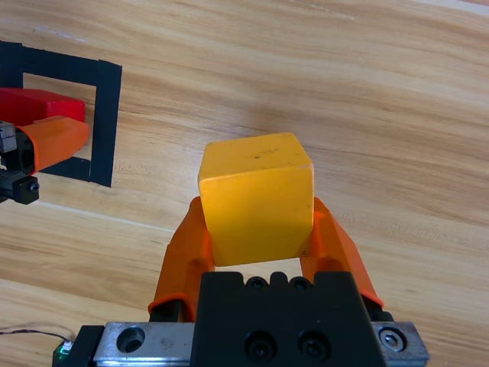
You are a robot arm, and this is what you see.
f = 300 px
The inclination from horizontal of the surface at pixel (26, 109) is 8°.
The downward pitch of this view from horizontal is 76°.
